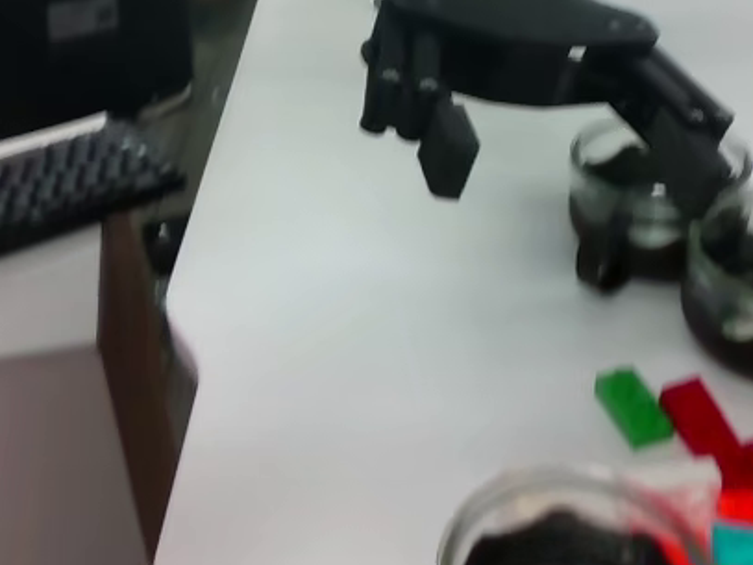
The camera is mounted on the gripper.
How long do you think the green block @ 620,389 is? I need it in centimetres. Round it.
3 centimetres

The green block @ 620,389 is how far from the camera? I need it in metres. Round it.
0.41 metres

